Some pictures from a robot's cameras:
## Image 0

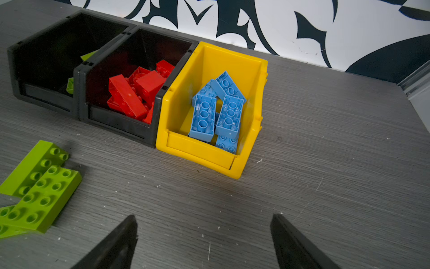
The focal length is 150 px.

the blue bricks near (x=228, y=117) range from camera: 227 mm
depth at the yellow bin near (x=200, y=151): 198 mm
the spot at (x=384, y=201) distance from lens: 225 mm
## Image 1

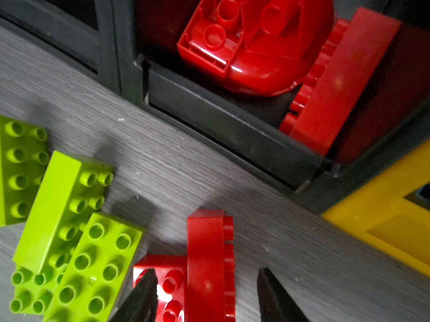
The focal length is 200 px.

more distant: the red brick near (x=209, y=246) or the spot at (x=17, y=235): the spot at (x=17, y=235)
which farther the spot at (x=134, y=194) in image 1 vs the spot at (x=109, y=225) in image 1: the spot at (x=134, y=194) in image 1
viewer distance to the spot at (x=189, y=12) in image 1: 111 mm
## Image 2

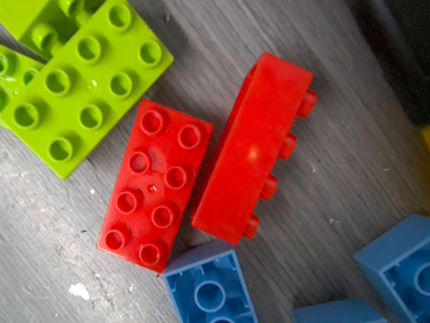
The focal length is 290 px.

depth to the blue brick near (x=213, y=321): 115 mm
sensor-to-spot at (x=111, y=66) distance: 108 mm
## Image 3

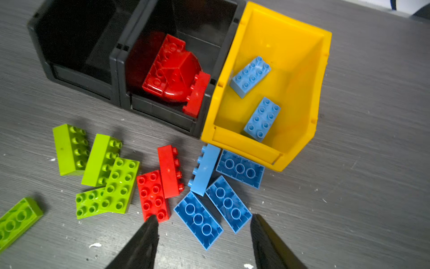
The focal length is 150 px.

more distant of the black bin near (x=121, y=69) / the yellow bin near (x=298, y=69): the yellow bin
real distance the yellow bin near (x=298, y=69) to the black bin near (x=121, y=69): 256 mm
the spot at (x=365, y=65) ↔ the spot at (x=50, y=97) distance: 565 mm
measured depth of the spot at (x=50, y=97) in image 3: 247 mm
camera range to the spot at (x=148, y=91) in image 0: 231 mm
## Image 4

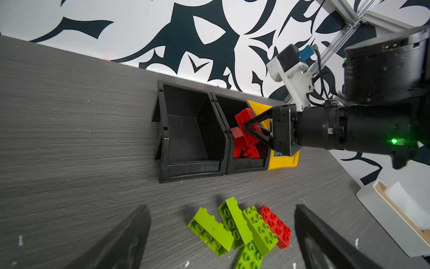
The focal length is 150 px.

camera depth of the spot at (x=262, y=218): 268 mm
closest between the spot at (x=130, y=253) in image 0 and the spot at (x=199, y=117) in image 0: the spot at (x=130, y=253) in image 0
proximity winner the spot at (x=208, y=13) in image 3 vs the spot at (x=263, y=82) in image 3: the spot at (x=208, y=13) in image 3
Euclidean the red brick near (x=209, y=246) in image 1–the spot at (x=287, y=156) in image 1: 57 mm
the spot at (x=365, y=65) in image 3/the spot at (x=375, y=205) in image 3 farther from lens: the spot at (x=365, y=65) in image 3
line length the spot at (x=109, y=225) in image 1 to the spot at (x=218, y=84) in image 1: 104 mm
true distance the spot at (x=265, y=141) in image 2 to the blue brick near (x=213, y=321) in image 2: 71 mm
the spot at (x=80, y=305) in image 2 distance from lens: 133 mm
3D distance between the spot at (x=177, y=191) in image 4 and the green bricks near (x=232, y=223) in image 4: 106 mm
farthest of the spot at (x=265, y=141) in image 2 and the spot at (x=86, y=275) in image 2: the spot at (x=86, y=275) in image 2
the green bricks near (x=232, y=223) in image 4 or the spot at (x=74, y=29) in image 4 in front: the green bricks near (x=232, y=223) in image 4
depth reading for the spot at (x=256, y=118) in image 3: 228 mm
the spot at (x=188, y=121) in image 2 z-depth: 117 mm
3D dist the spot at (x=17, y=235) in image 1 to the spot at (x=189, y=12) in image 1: 188 mm
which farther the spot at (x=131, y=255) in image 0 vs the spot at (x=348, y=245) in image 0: the spot at (x=348, y=245) in image 0
